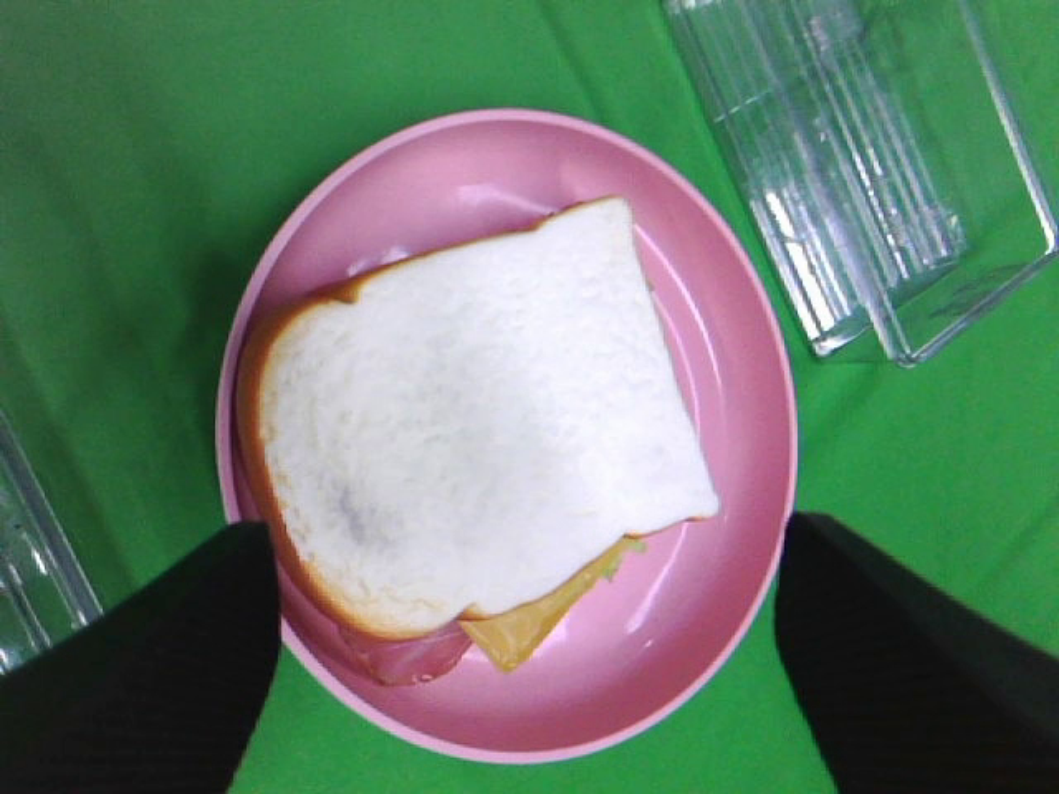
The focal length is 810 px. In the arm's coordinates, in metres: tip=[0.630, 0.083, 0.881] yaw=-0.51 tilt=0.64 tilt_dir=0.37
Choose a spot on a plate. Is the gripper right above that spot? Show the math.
Plate: at (457, 177)
Spot straight below the gripper: (347, 521)
Offset right in the picture ≈ 0.043 m
Offset up in the picture ≈ 0.111 m
Picture right, in the arm's axes = (cos(yaw), sin(yaw)) = (cos(-0.51), sin(-0.51)) = (0.873, -0.488)
Picture up, in the arm's axes = (-sin(yaw), cos(yaw)) = (0.488, 0.873)
Move = offset right × picture right + offset up × picture up = 0.043 × (0.873, -0.488) + 0.111 × (0.488, 0.873) = (0.092, 0.076) m
Goal = tip + move = (0.630, 0.083) + (0.092, 0.076) = (0.722, 0.159) m
Length of the move = √(0.092² + 0.076²) = 0.119 m
Lined up (within 0.02 m)? 0.119 ≥ 0.02, so no
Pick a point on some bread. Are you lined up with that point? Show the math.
Bread: at (465, 420)
Spot straight below the gripper: (347, 521)
Offset right in the picture ≈ 0.032 m
Offset up in the picture ≈ 0.027 m
Picture right, in the arm's axes = (cos(yaw), sin(yaw)) = (cos(-0.51), sin(-0.51)) = (0.873, -0.488)
Picture up, in the arm's axes = (-sin(yaw), cos(yaw)) = (0.488, 0.873)
Move = offset right × picture right + offset up × picture up = 0.032 × (0.873, -0.488) + 0.027 × (0.488, 0.873) = (0.041, 0.008) m
Goal = tip + move = (0.630, 0.083) + (0.041, 0.008) = (0.671, 0.091) m
Length of the move = √(0.041² + 0.008²) = 0.042 m
Lined up (within 0.02 m)? 0.042 ≥ 0.02, so no
